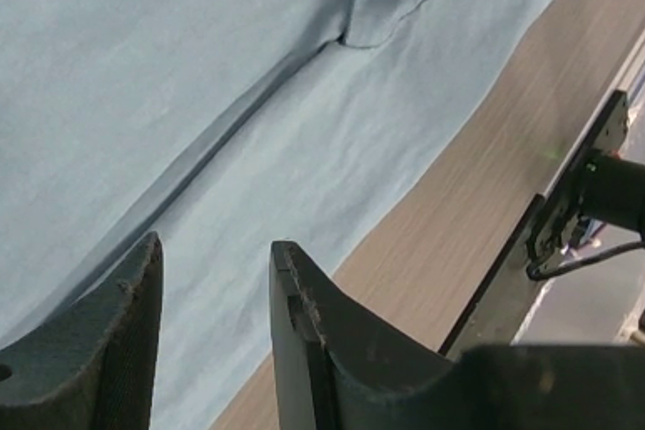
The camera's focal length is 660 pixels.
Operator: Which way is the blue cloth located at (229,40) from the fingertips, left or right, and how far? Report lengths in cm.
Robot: 0.3 cm right
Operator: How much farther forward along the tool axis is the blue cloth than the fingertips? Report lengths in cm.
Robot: Approx. 13.1 cm
